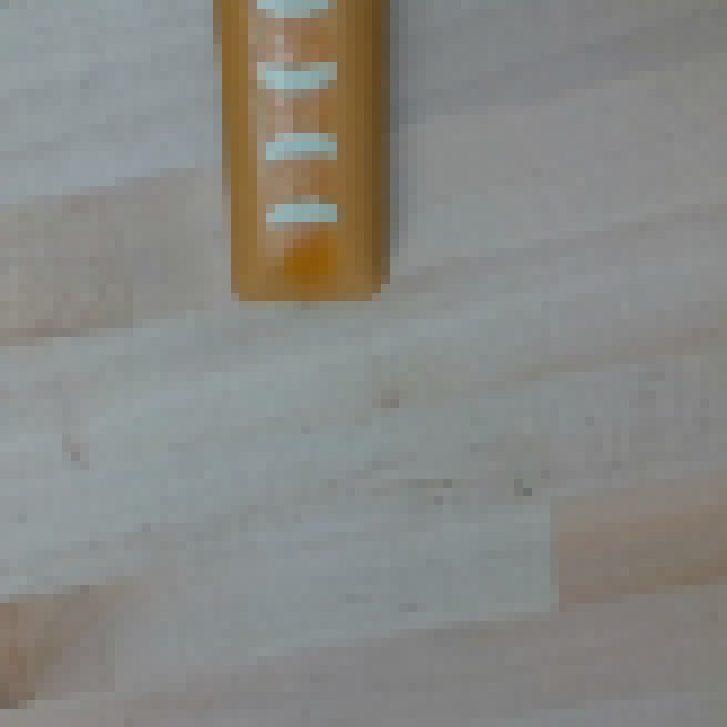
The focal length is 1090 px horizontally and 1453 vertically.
Question: the spot at (492, 492) further than 200 millimeters from cam
Answer: yes

Question: Is the spot at (297, 110) or is the spot at (128, 438) the farther one from the camera?
Answer: the spot at (128, 438)

Question: Length of the straight line joining the spot at (39, 48) and the spot at (297, 110)? [mm]
Answer: 82 millimeters

Question: Relative to the camera, is the spot at (474, 492) farther off than the spot at (155, 39)?
Answer: yes

Question: how far the spot at (492, 492) from the spot at (155, 39)
[mm]
Answer: 162 millimeters

Question: How far back from the lens is the spot at (39, 48)? [mm]
Answer: 333 millimeters

Question: The spot at (181, 297) — depth? [mm]
Answer: 359 millimeters

Question: In the actual world, the spot at (181, 297) is how far from the spot at (128, 438)? [mm]
Answer: 45 millimeters

